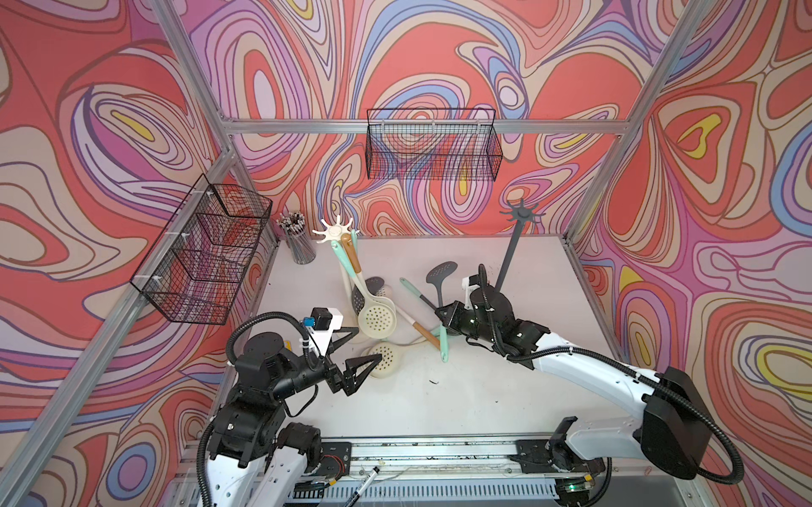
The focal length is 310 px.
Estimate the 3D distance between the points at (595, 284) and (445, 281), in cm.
63.7
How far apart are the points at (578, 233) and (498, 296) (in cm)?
80.9
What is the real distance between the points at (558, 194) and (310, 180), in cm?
88.4
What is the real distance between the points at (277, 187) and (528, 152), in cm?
85.9
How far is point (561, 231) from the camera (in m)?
1.265
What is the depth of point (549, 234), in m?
1.267
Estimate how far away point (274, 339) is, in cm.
48.1
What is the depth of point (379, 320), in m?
0.829
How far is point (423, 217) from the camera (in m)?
1.200
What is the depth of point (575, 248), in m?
1.246
